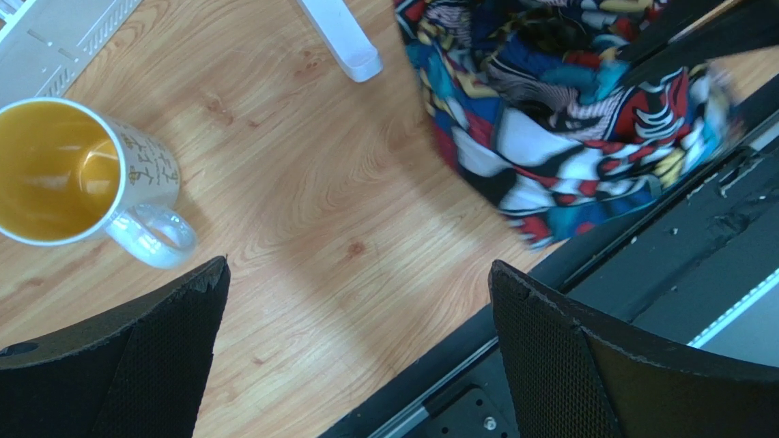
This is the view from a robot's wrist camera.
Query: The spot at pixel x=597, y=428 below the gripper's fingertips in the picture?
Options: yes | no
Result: yes
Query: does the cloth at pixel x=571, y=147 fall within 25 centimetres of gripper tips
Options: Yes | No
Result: Yes
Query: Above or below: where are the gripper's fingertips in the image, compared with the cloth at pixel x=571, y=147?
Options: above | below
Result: below
